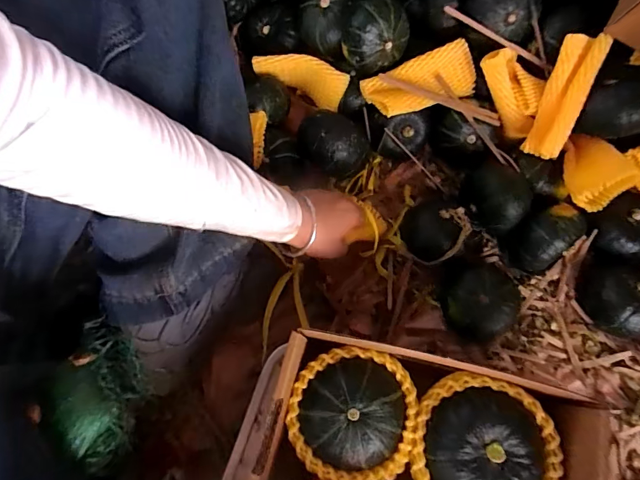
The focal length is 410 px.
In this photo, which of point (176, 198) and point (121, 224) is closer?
point (176, 198)

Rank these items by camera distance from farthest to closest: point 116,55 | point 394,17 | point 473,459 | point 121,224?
1. point 394,17
2. point 121,224
3. point 473,459
4. point 116,55

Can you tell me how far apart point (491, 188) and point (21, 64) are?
464 millimetres

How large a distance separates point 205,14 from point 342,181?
0.28m

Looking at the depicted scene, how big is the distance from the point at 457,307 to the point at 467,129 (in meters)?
0.23

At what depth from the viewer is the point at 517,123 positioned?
20.42 inches

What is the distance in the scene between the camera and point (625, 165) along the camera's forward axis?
46.0 centimetres

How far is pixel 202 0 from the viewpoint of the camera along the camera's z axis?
337 mm

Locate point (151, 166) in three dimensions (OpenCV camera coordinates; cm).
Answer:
(-11.8, -5.2, 29.0)

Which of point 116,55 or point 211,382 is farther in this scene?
point 211,382

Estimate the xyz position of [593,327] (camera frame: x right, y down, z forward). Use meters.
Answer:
(0.336, 0.108, 0.507)

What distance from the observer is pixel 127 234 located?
400 mm

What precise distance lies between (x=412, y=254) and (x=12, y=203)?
0.41m

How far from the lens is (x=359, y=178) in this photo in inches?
22.50

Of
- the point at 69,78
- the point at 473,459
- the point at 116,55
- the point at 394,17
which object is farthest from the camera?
the point at 394,17

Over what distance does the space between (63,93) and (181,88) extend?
13.1cm

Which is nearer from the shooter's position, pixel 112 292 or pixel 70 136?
pixel 70 136

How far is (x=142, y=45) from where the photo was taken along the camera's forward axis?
0.29m

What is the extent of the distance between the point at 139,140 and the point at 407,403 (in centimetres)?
29.9

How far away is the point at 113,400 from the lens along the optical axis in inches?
15.37

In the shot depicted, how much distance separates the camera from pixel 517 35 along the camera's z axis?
19.67 inches

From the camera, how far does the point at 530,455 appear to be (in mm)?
323

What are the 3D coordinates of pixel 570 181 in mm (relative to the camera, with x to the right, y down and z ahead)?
(299, -70, 494)
